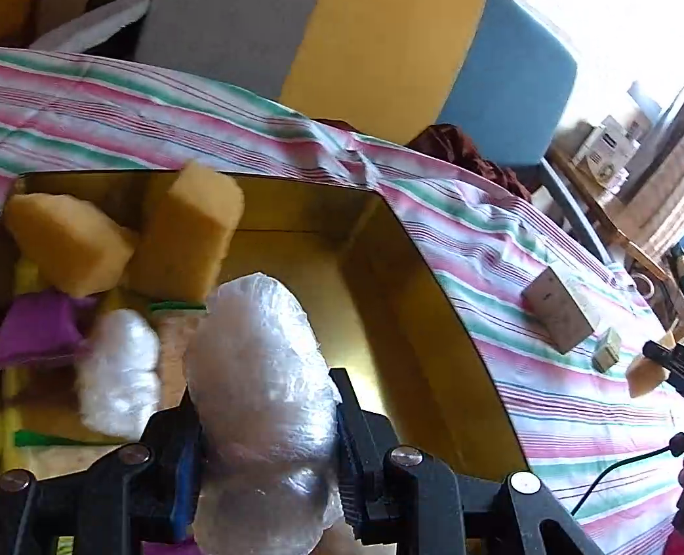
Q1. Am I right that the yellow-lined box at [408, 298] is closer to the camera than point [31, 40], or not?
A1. yes

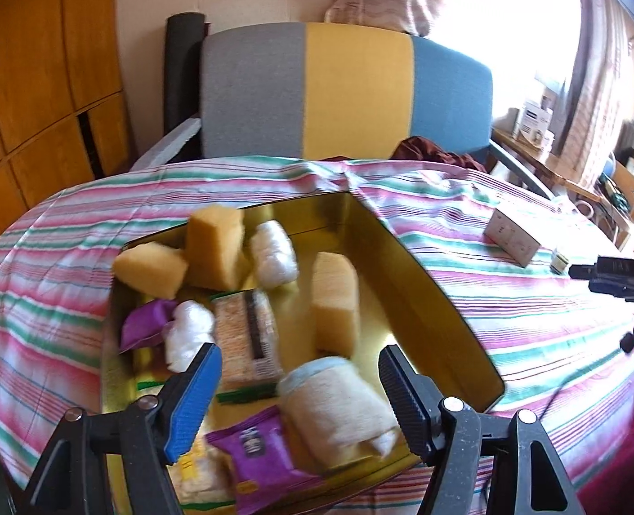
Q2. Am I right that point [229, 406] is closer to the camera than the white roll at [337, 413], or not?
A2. no

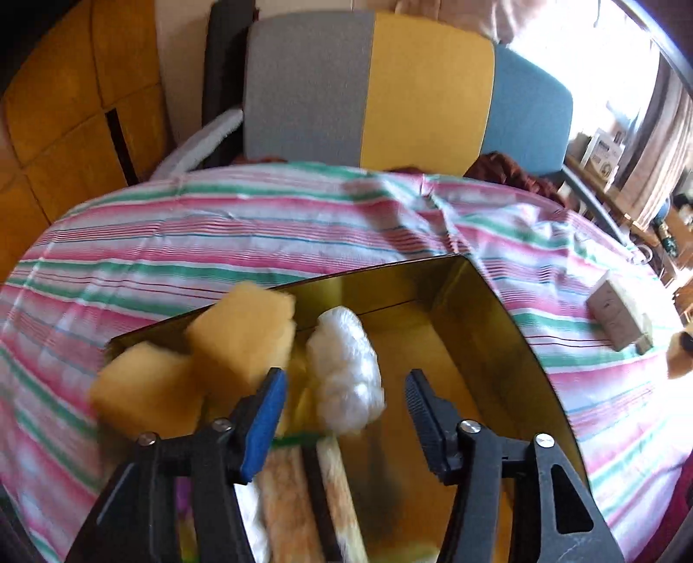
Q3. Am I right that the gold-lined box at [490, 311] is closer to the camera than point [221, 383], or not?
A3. no

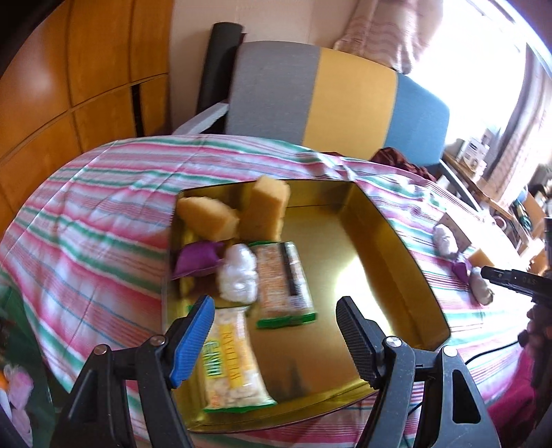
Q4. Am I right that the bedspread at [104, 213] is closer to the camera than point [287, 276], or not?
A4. no

